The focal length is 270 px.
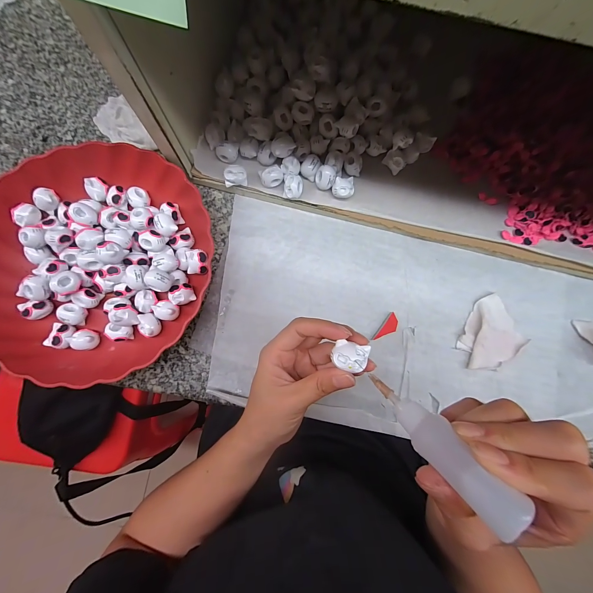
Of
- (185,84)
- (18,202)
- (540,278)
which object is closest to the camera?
(185,84)

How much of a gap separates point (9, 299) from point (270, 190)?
30.6 centimetres

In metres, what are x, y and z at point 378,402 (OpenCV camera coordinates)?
(0.090, 0.117, 0.296)

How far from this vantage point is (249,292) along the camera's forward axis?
31.0 centimetres

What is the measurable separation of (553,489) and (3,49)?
0.721m

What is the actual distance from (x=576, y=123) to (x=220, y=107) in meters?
0.419

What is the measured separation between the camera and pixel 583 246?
1.038ft

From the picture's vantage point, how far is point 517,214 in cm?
32.0

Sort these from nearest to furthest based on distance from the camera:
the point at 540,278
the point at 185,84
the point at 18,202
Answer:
the point at 185,84, the point at 18,202, the point at 540,278

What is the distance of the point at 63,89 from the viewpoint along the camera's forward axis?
1.188 feet

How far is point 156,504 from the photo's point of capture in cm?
26.2

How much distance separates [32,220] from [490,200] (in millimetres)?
529

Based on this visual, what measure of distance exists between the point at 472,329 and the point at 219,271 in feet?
0.991

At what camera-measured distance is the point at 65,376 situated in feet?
0.849

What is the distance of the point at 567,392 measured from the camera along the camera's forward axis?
31.5 centimetres

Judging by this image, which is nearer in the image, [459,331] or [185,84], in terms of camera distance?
[185,84]

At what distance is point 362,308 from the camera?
311 millimetres

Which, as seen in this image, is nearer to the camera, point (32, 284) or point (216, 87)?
point (32, 284)

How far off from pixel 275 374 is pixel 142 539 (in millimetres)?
213

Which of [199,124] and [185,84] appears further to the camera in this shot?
[199,124]

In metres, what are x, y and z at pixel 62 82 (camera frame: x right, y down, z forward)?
(-0.318, -0.291, 0.364)

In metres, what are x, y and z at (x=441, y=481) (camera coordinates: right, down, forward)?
(0.067, 0.085, 0.124)

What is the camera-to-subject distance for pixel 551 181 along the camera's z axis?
31.2 centimetres
